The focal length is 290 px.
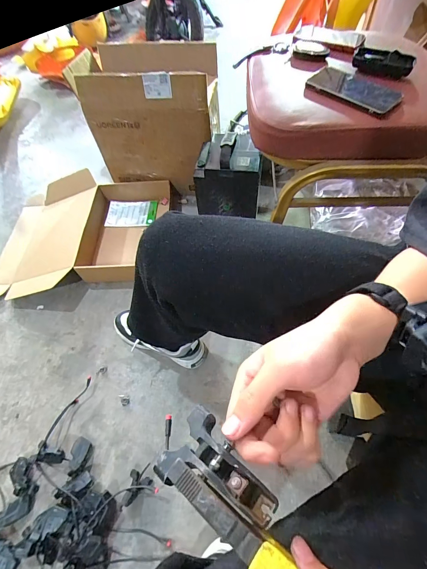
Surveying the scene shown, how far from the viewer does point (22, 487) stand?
0.636m

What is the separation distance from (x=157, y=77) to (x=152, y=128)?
0.527ft

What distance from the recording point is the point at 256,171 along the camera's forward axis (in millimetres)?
775

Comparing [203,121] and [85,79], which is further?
[203,121]

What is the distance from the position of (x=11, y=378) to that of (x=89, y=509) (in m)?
0.402

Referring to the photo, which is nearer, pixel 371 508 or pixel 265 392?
pixel 265 392

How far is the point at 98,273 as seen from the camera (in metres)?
0.896

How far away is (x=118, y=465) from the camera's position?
0.680 m

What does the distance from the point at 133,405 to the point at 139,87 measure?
82.3 centimetres

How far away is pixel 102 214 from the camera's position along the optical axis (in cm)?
106.7

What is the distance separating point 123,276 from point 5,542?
0.657 metres

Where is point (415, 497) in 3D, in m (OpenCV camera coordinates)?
(0.177, 0.186, 0.257)

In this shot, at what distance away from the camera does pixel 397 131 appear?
0.533 metres

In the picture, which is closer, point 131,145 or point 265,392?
point 265,392

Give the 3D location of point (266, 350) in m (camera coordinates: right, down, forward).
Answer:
(0.040, 0.050, 0.221)

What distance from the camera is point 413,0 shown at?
1.089 meters

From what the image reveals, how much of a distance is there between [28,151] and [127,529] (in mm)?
1464

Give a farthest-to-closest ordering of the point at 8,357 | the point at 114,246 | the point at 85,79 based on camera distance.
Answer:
1. the point at 114,246
2. the point at 8,357
3. the point at 85,79

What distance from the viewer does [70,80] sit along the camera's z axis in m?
0.787

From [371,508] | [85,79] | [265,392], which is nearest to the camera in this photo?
[265,392]

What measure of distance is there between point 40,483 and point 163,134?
0.976 meters

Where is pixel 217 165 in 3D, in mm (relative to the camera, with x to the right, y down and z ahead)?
(11, -315, 778)

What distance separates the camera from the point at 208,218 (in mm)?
337
